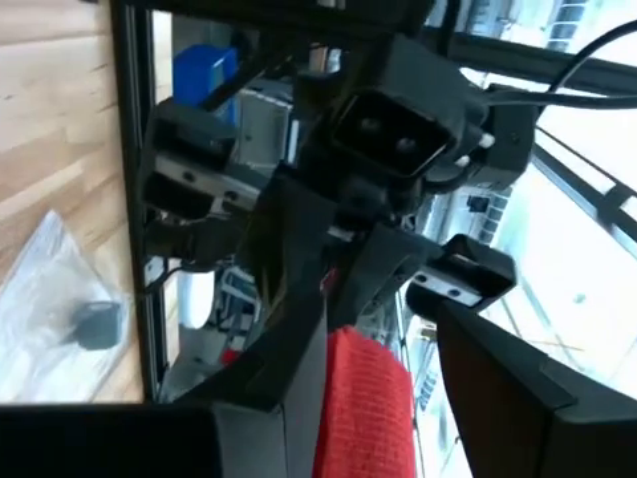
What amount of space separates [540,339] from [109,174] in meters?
3.70

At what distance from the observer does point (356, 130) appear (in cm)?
18.0

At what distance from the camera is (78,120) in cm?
50.7

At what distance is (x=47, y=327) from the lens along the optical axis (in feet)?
1.67

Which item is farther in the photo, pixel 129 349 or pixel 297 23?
pixel 129 349

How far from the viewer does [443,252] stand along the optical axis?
21.1cm

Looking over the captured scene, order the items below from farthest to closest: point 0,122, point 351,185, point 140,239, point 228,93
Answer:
point 140,239 → point 228,93 → point 0,122 → point 351,185

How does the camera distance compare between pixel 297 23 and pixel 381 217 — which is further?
pixel 297 23

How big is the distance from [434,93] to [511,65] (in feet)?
1.35

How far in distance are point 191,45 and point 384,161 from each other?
222.7 centimetres

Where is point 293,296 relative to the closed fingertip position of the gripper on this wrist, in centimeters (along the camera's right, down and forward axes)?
(-2.6, 0.2, 5.1)

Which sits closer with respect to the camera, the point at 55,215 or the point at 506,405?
the point at 506,405

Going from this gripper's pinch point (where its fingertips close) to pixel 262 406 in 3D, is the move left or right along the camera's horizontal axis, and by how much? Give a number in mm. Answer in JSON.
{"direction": "left", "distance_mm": 24}

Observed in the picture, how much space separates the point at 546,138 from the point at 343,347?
2.78 metres

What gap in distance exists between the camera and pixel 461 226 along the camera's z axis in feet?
14.49

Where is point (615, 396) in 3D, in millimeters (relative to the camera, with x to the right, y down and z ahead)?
(43, 23, 59)

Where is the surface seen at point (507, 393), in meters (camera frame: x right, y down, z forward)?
(0.031, 0.025, 0.067)

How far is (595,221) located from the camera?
6.100ft

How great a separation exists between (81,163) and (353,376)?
1.675 ft

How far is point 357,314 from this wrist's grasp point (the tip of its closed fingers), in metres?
0.06

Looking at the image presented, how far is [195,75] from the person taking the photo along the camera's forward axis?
1.91 meters

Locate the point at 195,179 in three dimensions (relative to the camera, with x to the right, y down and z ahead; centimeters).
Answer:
(-5.4, -2.6, 19.3)

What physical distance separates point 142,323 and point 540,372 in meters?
0.79

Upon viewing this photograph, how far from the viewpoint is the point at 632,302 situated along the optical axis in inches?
100.17

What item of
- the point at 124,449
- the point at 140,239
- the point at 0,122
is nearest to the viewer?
the point at 124,449

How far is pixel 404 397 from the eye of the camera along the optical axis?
136mm

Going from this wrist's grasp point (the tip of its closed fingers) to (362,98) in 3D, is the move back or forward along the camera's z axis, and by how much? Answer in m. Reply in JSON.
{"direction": "forward", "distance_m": 0.056}
